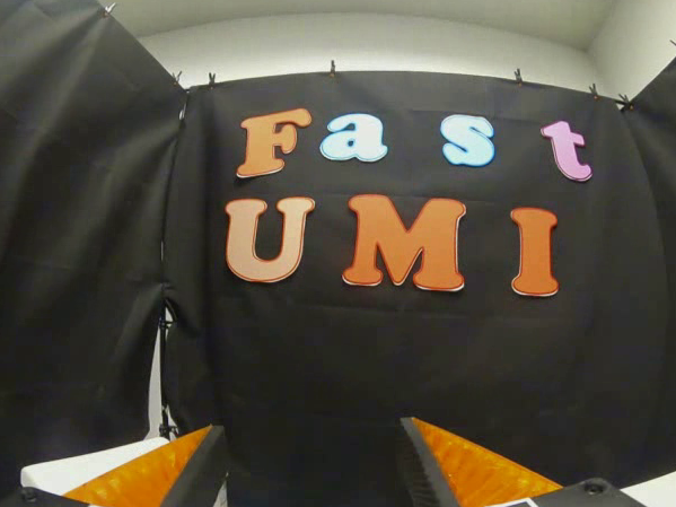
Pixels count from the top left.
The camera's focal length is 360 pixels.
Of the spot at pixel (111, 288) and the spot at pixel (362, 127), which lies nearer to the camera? Of the spot at pixel (111, 288) and the spot at pixel (362, 127), nearest the camera position is the spot at pixel (111, 288).
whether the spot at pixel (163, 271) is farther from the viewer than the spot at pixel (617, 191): Yes.
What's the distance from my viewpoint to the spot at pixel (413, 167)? By my estimate, the spot at pixel (413, 167) is 4.2 feet from the camera.
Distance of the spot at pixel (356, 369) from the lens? The depth at the spot at pixel (356, 369) is 3.9 feet.
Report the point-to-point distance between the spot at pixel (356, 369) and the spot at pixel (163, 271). From the spot at pixel (356, 369) to the spot at pixel (163, 271) it is 3.0 feet.
